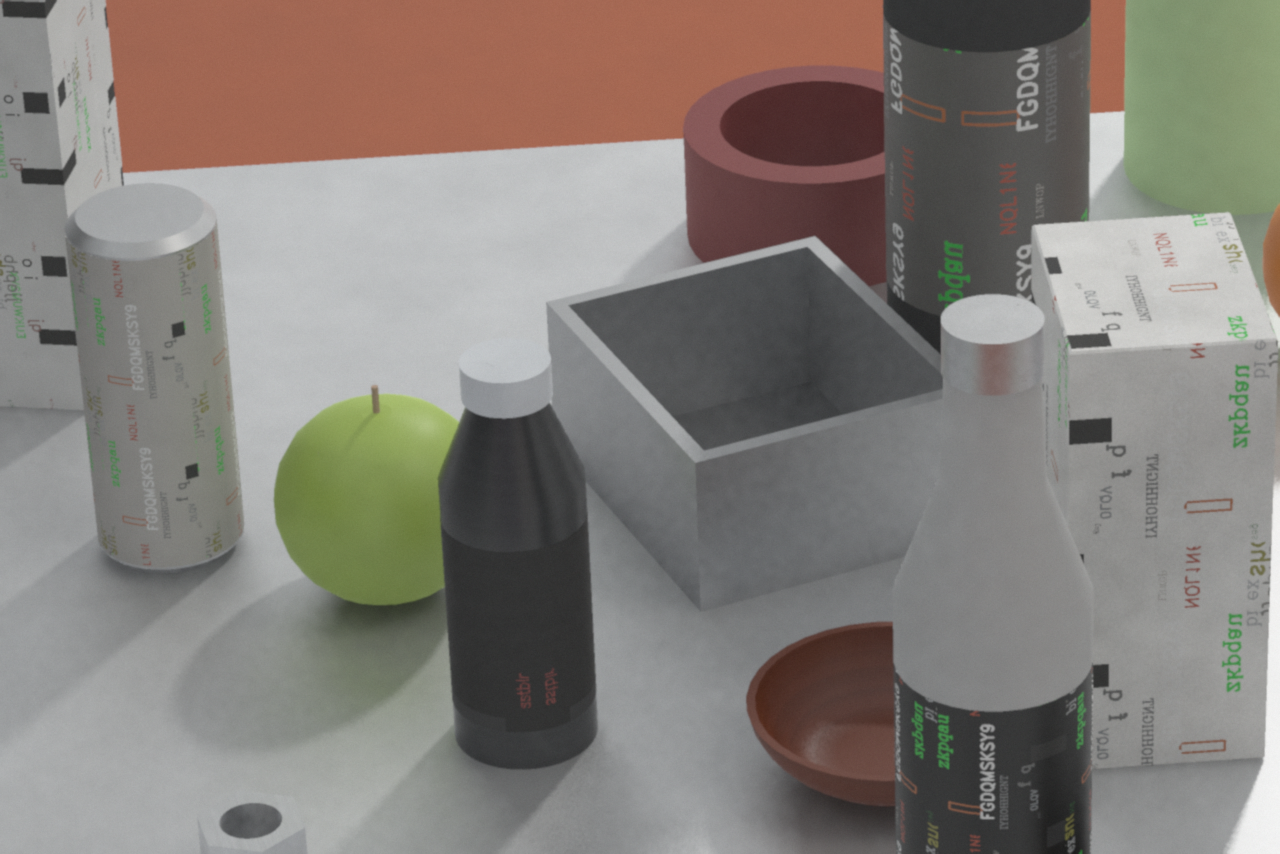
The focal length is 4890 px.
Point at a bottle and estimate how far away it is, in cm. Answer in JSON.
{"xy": [516, 566], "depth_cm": 159.5}
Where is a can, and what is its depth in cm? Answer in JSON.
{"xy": [155, 376], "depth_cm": 170.7}
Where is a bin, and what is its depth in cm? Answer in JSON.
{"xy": [741, 384], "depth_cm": 183.7}
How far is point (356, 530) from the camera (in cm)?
168.7
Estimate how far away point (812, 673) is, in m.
1.651
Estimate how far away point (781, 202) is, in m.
1.900
